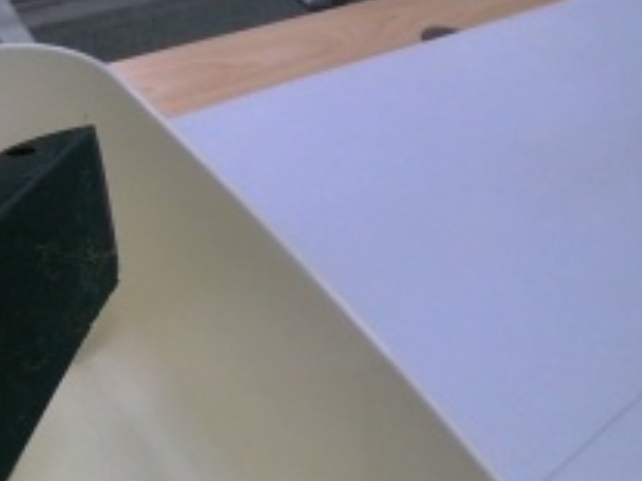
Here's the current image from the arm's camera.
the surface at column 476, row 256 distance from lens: 38 cm
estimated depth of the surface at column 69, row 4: 177 cm
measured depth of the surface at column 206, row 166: 19 cm
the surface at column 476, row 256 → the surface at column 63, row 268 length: 32 cm
